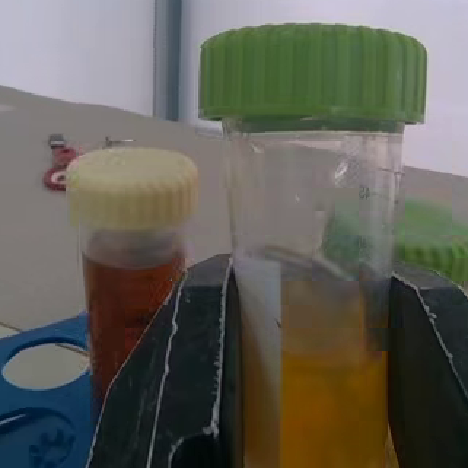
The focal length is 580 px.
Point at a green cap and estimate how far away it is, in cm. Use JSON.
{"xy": [341, 72], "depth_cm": 7.0}
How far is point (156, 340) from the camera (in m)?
0.07
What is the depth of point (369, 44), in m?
0.07
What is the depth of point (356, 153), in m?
0.07
